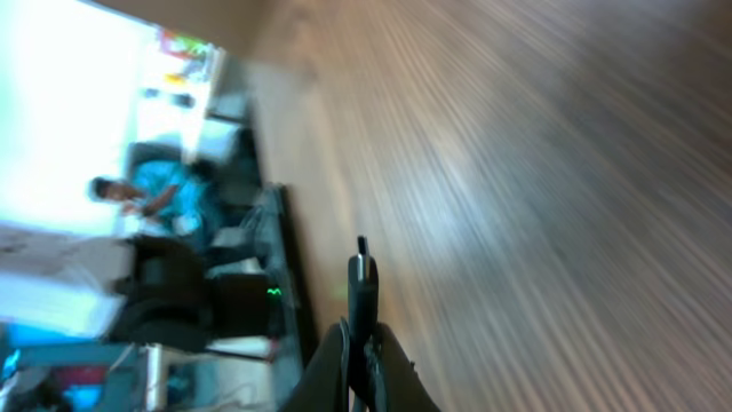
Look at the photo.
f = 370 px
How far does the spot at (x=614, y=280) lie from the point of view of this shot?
Roughly 14.4cm from the viewpoint.

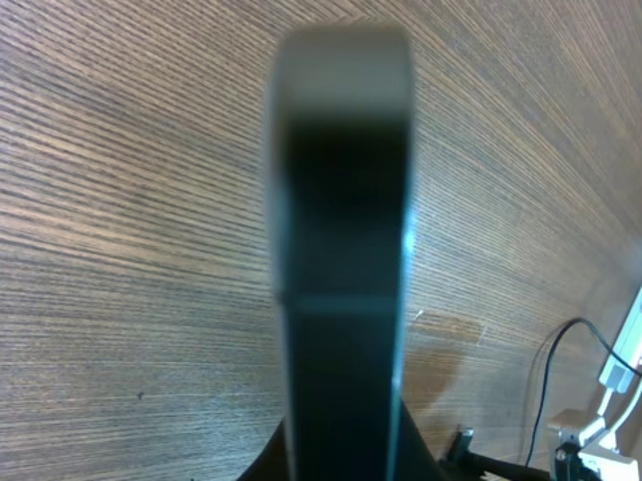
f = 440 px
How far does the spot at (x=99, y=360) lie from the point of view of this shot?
Roughly 16.6cm from the viewpoint.

